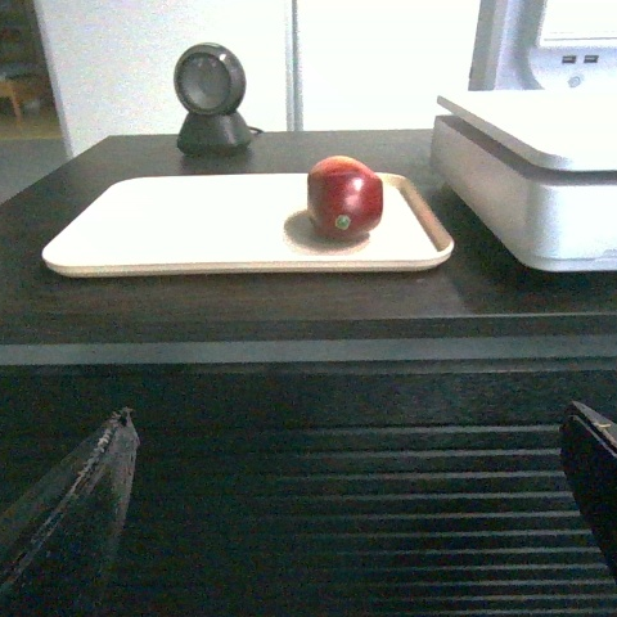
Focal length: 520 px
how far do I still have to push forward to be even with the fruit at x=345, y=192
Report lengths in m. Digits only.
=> 0.298
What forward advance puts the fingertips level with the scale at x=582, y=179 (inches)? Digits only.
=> 9.0
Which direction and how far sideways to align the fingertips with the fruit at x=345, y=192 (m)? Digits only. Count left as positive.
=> -0.026
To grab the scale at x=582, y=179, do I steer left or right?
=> right
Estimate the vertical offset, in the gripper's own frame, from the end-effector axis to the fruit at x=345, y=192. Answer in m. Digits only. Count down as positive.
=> 0.042
